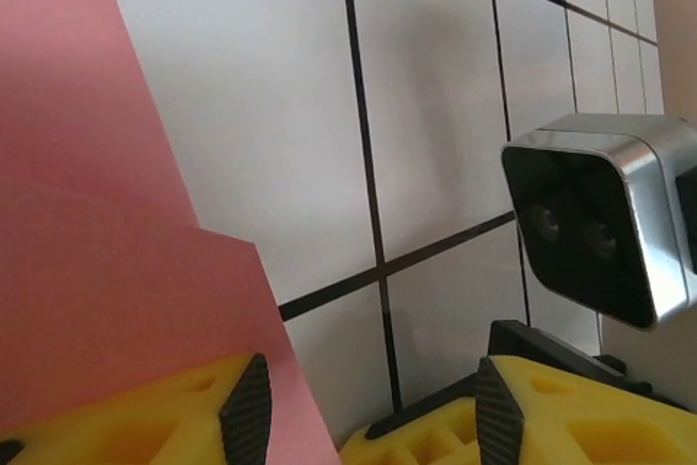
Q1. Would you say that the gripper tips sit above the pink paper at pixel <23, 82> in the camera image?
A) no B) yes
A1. A

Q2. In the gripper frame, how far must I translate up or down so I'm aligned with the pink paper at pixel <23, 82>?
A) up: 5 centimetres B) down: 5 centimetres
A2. A

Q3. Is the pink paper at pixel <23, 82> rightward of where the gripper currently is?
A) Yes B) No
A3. B

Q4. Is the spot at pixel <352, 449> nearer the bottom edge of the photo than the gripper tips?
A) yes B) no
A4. A

